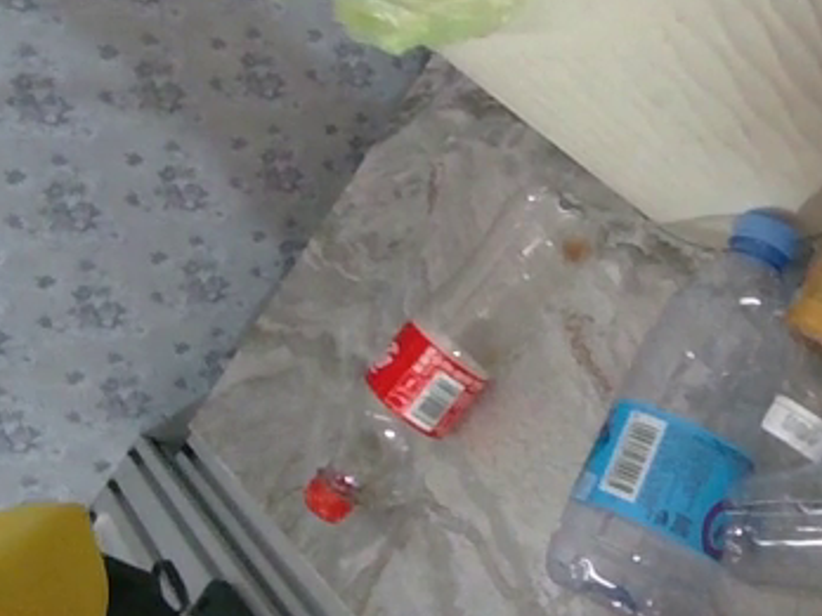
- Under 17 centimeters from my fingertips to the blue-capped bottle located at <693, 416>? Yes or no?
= no
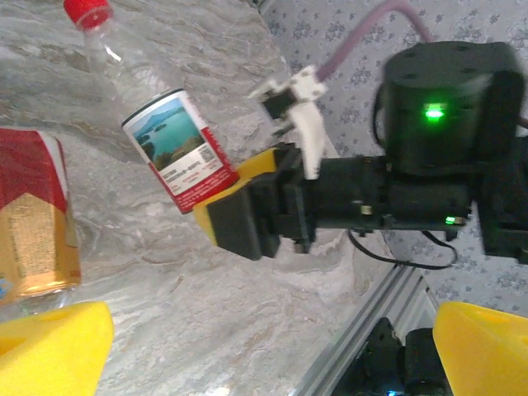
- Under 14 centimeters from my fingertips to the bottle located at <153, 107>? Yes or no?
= no
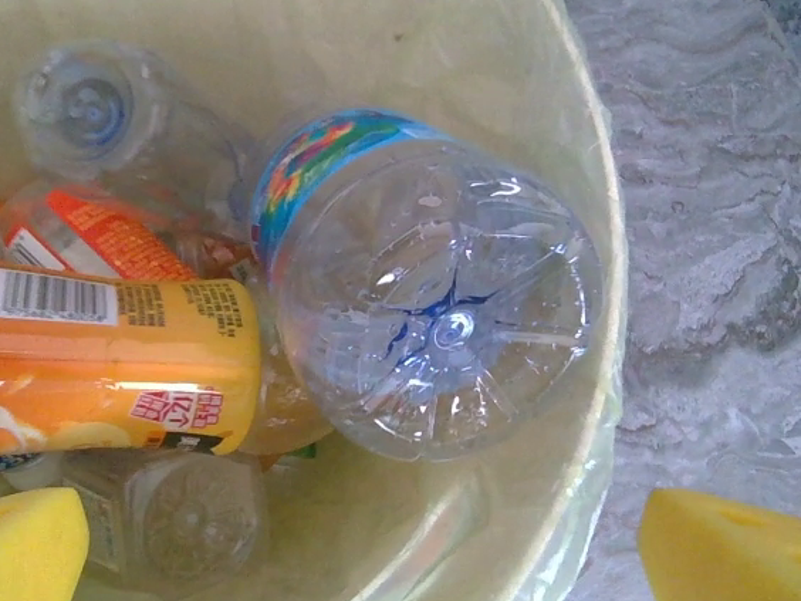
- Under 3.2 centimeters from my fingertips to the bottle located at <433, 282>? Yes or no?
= no
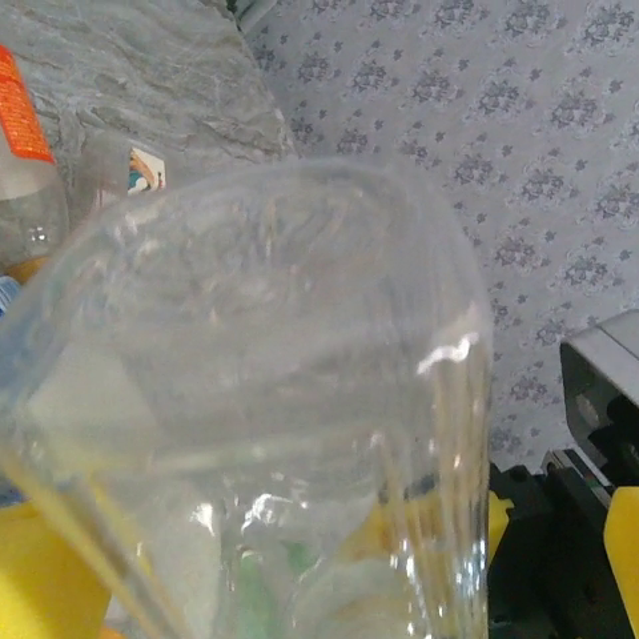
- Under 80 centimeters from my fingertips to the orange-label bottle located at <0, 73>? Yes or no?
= yes
